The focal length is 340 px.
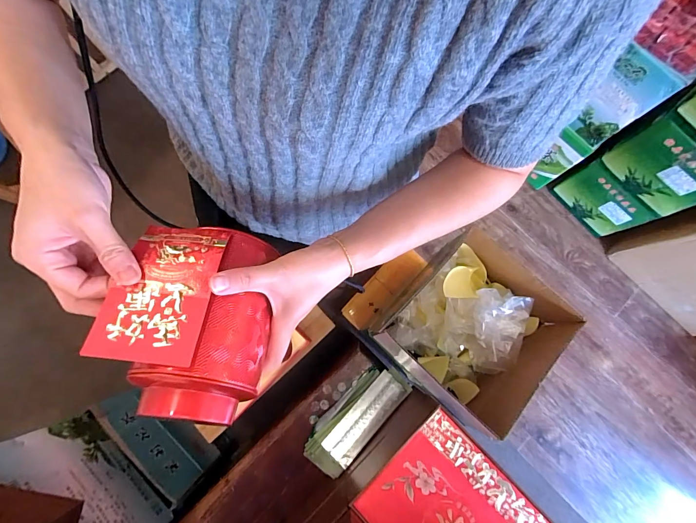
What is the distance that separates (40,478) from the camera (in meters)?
0.61

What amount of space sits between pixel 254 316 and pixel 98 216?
0.438ft

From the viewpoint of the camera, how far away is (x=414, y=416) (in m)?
0.81

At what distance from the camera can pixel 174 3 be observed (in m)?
0.18

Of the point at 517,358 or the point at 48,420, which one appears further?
the point at 48,420

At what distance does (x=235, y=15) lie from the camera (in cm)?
18.7

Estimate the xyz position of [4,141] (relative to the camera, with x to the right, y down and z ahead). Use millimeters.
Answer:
(-1390, -486, 1363)

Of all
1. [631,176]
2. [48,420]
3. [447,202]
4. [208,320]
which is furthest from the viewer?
[48,420]

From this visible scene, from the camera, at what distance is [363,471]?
75.1 cm

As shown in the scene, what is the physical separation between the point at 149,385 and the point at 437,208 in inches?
11.24

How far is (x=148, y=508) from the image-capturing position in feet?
2.46

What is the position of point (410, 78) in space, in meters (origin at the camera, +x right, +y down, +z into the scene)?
(0.035, -0.102, 0.189)

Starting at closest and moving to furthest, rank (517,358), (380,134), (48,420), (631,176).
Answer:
(380,134)
(517,358)
(631,176)
(48,420)

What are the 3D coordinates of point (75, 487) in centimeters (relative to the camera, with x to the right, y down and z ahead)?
(-52.2, 43.2, 64.6)

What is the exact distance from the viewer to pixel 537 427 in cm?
130.2

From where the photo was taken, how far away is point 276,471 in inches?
33.26

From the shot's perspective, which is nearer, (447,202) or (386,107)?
(386,107)

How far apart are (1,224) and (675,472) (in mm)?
3005

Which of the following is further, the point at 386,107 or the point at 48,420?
the point at 48,420

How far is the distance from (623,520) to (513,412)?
1268 mm

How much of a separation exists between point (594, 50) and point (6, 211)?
6.878ft

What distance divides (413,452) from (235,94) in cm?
67.2

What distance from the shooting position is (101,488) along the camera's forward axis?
687 millimetres
